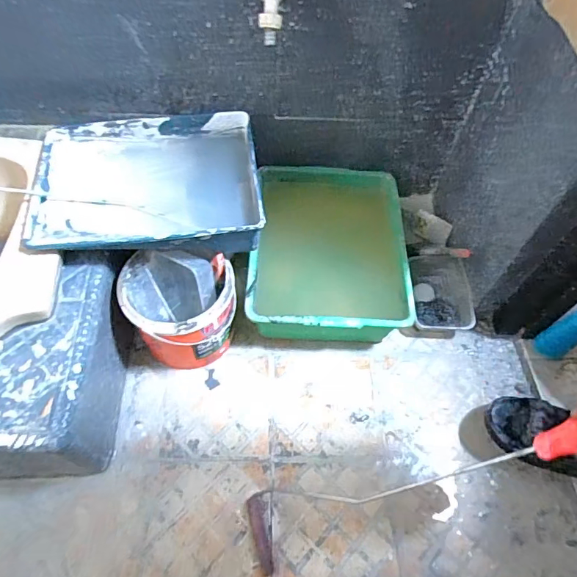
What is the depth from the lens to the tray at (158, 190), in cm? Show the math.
Opposite edges: (32, 187), (260, 187)
Physical size across the view ~ 39.4 cm
Apparent size = 260 - 32 = 228 px
Focal length ~ 430 px
Depth = focal length * physical size / apparent size = 430 * 39.4 / 228 = 74.3 cm
